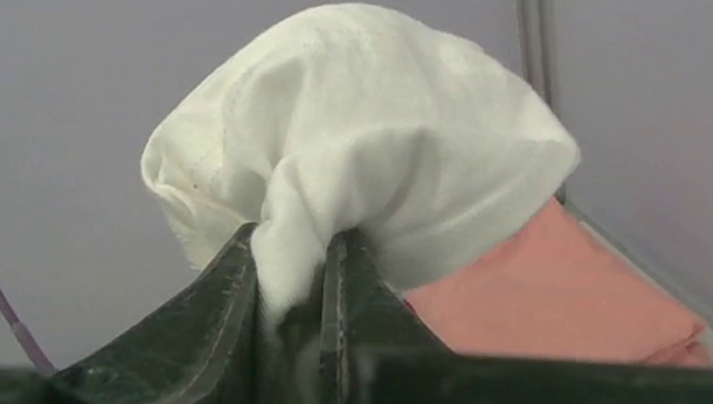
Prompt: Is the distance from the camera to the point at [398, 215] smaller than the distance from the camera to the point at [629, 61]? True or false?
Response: true

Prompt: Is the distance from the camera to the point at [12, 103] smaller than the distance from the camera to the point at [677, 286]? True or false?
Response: true

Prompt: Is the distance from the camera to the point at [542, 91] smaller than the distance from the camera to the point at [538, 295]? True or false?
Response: false

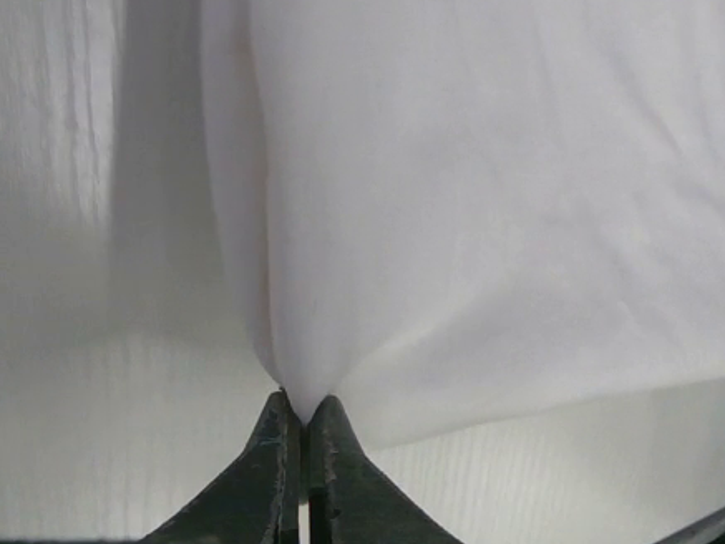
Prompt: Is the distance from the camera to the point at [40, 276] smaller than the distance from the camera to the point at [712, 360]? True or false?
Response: true

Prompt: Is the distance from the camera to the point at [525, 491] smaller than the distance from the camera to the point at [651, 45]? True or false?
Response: false

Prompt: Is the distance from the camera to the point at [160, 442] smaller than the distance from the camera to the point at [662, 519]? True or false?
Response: true

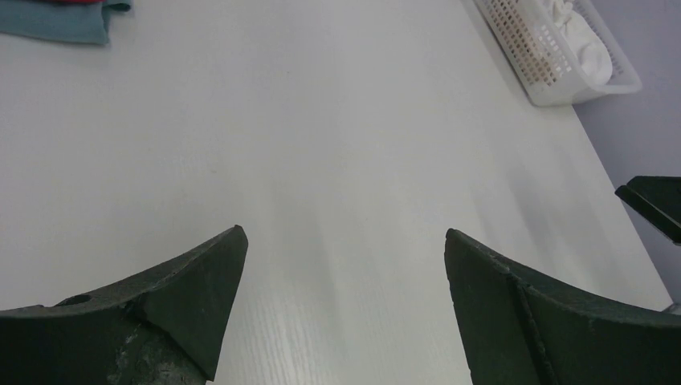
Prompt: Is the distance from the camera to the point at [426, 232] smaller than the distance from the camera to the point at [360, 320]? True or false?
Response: false

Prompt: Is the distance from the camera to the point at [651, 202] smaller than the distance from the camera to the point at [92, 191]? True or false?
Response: false

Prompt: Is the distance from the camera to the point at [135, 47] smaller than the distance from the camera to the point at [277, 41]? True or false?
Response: true

